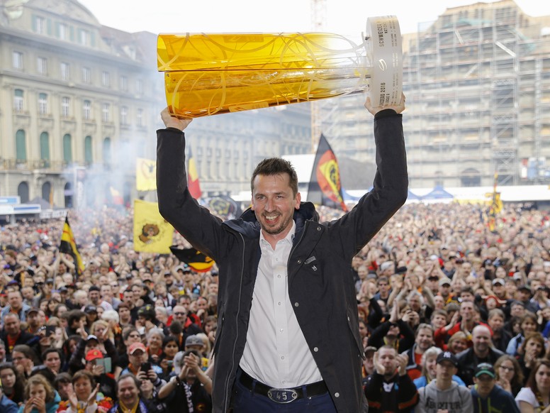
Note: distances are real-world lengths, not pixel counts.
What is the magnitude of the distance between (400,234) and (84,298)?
1400 cm

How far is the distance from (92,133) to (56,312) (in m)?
43.5

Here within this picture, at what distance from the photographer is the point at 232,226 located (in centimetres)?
276

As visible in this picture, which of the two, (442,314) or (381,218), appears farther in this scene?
(442,314)

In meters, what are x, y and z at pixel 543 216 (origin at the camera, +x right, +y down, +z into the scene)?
(12.71, 0.49, 29.61)

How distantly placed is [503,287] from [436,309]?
7.98 feet

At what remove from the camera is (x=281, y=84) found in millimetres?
2633

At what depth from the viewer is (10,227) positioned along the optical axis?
24694 millimetres

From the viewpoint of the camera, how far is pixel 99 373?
6142mm

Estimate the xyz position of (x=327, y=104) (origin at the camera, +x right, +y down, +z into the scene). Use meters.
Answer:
(5.45, -10.50, 64.76)

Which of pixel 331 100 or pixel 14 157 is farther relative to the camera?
pixel 331 100

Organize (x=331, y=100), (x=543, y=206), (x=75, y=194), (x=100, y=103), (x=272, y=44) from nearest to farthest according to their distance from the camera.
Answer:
(x=272, y=44), (x=75, y=194), (x=543, y=206), (x=100, y=103), (x=331, y=100)

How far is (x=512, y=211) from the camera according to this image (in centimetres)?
3223

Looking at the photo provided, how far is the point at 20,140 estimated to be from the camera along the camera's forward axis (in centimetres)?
4502

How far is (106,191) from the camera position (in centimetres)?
4509

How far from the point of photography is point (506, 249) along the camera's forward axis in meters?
15.9

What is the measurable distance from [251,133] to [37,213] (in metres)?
37.9

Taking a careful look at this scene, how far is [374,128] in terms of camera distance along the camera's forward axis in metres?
2.70

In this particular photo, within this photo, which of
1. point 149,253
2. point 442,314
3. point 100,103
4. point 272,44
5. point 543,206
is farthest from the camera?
point 100,103

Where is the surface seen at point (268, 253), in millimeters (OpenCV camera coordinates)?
(-29, 207, 2756)

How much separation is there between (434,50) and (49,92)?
35.3 m

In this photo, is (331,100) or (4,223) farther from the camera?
(331,100)

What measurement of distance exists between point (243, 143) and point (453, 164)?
20786 mm
